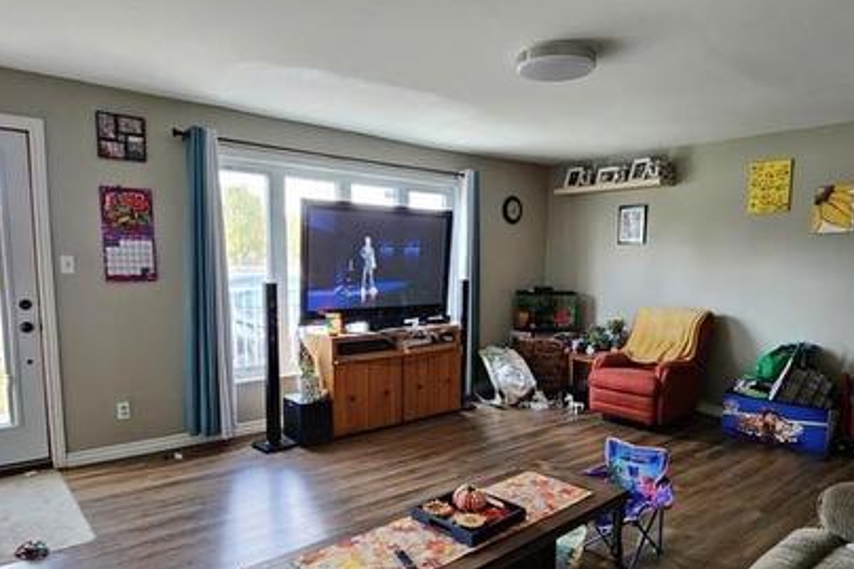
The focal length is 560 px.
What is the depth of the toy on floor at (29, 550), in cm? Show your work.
Opposite edges: (14, 551), (49, 551)
Physical size ≈ 15.9 cm
Size in pixels = 49 - 14 = 35 px
Distance from the camera = focal length · physical size / size in pixels = 560 · 15.9 / 35 = 254.4 cm
